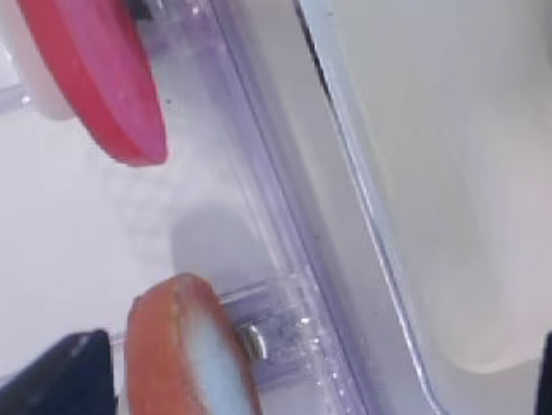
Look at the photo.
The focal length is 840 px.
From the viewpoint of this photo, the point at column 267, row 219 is 10.7 in away.
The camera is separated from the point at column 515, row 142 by 10.6 in.
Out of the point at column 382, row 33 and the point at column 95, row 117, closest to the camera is the point at column 95, row 117.
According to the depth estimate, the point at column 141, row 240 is 10.7 in from the camera.
